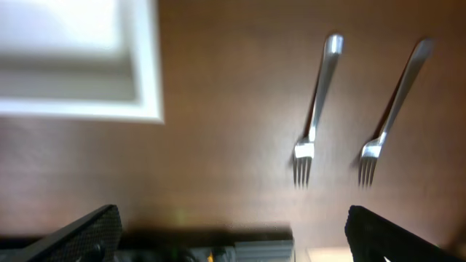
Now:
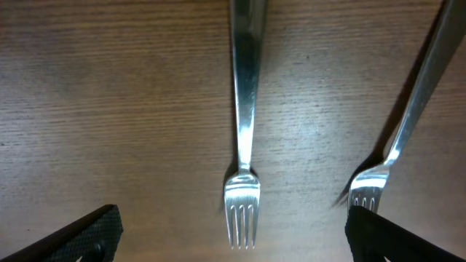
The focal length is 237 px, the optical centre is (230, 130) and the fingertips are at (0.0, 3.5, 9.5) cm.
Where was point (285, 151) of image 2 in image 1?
[329, 128]
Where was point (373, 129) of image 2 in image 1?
[374, 118]
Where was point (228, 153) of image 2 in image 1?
[301, 127]
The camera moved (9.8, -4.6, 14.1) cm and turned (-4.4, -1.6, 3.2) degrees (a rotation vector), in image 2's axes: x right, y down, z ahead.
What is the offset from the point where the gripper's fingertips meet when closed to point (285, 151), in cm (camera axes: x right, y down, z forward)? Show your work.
Same point in image 1: (329, 128)
Lens distortion: small
Corrected for the turn = (329, 128) rotated by (4.4, 1.6, -3.2) degrees = (337, 104)
Parallax in x = 337 - 285 = 52 px
Pixels from centre = 337 - 230 = 107 px
Depth = (focal length * move right - pixels from centre * move ahead) / parallax = (237 * 9.8 - 107 * 14.1) / 52 = (2322.6 - 1508.7) / 52 = 813.9 / 52 = 15.7 cm
Right of the camera = (x - centre x) * depth / focal length = (285 - 230) * 15.7 / 237 = 3.6 cm
Down from the camera = (y - centre y) * depth / focal length = (151 - 130) * 15.7 / 237 = 1.4 cm
Offset = (right, down, depth) - fingertips = (3.6, 1.4, 15.7) - (0.0, 3.5, 9.5) = (3.6, -2.1, 6.2) cm
Between the fingers? no
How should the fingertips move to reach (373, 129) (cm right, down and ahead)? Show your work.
Same point in image 1: (374, 118)
Lens distortion: small
Corrected for the turn = (374, 118) rotated by (4.4, 1.6, -3.2) degrees = (383, 91)
Parallax in y = 91 - 129 = -38 px
Pixels from centre = 91 - 130 = -39 px
Depth = (focal length * move down - pixels from centre * move ahead) / parallax = (237 * (-4.6) - (-39) * 14.1) / (-38) = (-1090.2 - (-549.9)) / (-38) = -540.3 / (-38) = 14.2 cm
Right of the camera = (x - centre x) * depth / focal length = (373 - 230) * 14.2 / 237 = 8.6 cm
Down from the camera = (y - centre y) * depth / focal length = (129 - 130) * 14.2 / 237 = -0.1 cm
Offset = (right, down, depth) - fingertips = (8.6, -0.1, 14.2) - (0.0, 3.5, 9.5) = (8.6, -3.6, 4.7) cm
Between the fingers? no
